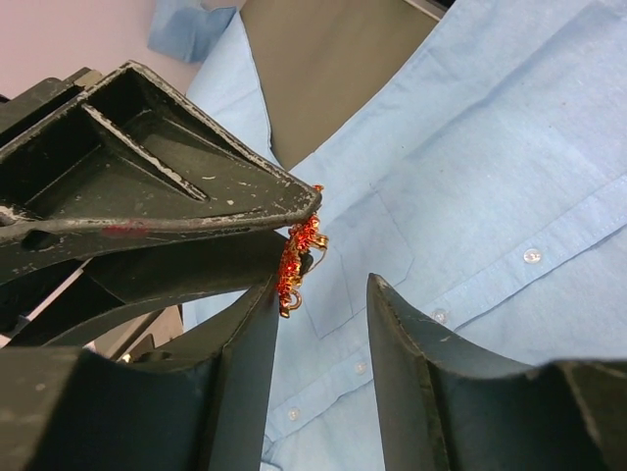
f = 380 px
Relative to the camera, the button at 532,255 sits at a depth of 11.1in.
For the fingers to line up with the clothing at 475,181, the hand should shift 5.1in right.
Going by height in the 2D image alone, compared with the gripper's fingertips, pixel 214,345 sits lower.
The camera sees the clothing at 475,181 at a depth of 12.5in.
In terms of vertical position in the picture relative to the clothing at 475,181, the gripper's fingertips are further down.
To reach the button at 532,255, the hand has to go right.
